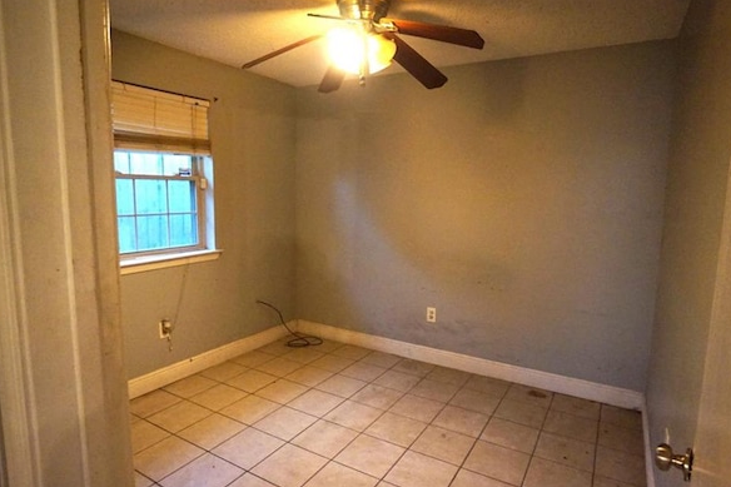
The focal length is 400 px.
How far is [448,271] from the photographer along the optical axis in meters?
3.22

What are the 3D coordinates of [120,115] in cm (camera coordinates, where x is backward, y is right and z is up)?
(-248, -151, 79)

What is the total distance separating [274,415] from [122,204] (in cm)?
169

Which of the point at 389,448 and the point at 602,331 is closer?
the point at 389,448

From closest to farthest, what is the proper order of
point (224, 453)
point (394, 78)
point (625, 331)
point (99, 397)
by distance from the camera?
point (99, 397) < point (224, 453) < point (625, 331) < point (394, 78)

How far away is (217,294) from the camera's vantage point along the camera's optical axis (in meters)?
3.24

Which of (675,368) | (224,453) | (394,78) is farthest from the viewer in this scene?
(394,78)

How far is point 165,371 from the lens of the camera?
115 inches

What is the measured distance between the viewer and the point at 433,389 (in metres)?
2.93

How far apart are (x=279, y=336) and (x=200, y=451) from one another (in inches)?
65.6

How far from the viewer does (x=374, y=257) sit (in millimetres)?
3538

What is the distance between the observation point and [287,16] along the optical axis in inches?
87.4

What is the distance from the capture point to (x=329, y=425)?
2.47 m

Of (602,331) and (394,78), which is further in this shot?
(394,78)

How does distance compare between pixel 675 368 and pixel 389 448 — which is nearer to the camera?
pixel 675 368

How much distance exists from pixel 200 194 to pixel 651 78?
3.17m

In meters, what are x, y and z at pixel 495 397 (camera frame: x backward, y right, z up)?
(-2.83, 0.90, -1.07)

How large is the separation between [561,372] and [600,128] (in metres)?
1.69

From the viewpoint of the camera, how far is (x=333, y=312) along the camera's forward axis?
151 inches

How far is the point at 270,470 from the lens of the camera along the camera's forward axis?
207cm

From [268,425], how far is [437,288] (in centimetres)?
160

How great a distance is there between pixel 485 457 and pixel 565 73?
7.99ft

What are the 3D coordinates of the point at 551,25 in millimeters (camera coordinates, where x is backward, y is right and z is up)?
(-2274, 1057, 1239)
